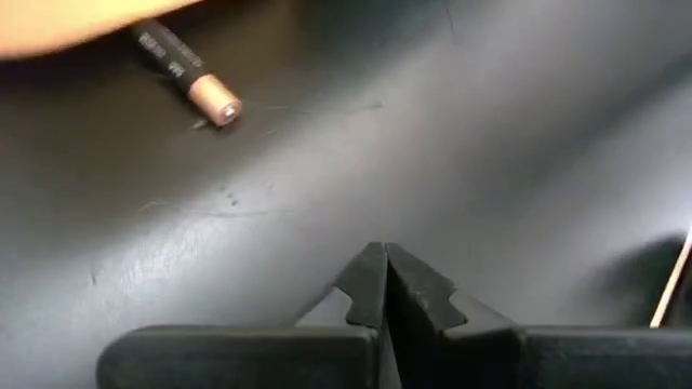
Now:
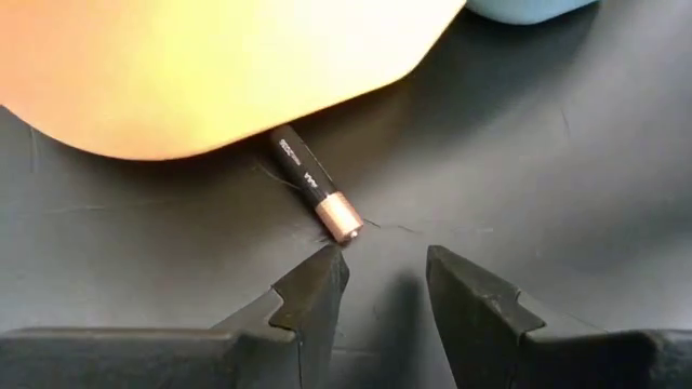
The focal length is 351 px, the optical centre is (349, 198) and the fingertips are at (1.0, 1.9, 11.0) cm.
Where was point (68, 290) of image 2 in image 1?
out of view
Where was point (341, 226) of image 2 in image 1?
[214, 105]
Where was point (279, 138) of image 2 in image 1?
[142, 32]
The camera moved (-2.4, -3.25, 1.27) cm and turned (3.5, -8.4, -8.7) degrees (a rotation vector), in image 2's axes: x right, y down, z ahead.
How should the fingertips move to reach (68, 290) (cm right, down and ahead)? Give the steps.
Match in image 1: out of view, so can't triangulate
Estimated depth ≈ 9.6 cm
Right of the camera = (x − centre x) × depth ÷ focal length = (68 − 349) × 9.6 ÷ 351 = -7.7 cm
Down from the camera = (y − centre y) × depth ÷ focal length = (290 − 198) × 9.6 ÷ 351 = 2.5 cm
From the fingertips = (right, down, depth) − fingertips = (-7.7, 2.5, 9.6) − (1.0, 1.9, 11.0) = (-8.7, 0.6, -1.4) cm
If I closed now, would that point be between the fingertips? no
